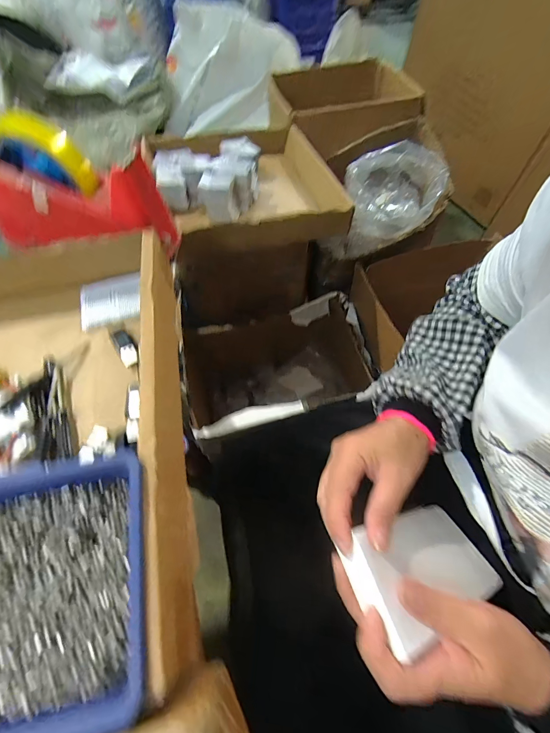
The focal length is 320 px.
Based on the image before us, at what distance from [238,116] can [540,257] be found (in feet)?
3.873

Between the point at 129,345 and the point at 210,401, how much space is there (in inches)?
27.14

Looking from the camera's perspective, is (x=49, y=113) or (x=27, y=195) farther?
(x=49, y=113)

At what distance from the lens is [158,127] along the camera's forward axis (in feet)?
3.634

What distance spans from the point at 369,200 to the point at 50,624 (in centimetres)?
80.2

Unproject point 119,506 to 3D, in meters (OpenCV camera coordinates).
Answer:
(-0.096, 0.087, 0.200)

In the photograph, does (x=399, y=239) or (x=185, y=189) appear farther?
(x=399, y=239)

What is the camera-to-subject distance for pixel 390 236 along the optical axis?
28.83 inches

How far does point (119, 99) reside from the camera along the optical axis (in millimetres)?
1016

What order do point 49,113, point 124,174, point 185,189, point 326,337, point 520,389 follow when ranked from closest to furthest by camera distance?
1. point 520,389
2. point 124,174
3. point 185,189
4. point 326,337
5. point 49,113

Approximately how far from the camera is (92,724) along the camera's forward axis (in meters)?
0.140

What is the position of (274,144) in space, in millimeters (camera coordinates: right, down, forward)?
(-2, -545, 795)

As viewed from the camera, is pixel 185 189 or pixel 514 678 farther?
pixel 185 189

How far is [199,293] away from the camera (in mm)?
752

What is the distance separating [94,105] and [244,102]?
458 millimetres

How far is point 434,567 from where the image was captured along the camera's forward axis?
9.65 inches

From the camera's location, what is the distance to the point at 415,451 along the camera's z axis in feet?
0.849

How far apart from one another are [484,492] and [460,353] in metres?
0.132

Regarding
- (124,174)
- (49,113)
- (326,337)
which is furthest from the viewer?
(49,113)

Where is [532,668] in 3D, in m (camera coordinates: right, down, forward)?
(0.152, 0.178, 0.192)

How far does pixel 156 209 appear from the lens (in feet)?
1.084

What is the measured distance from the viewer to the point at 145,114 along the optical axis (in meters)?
1.059

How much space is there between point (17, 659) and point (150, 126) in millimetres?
1351
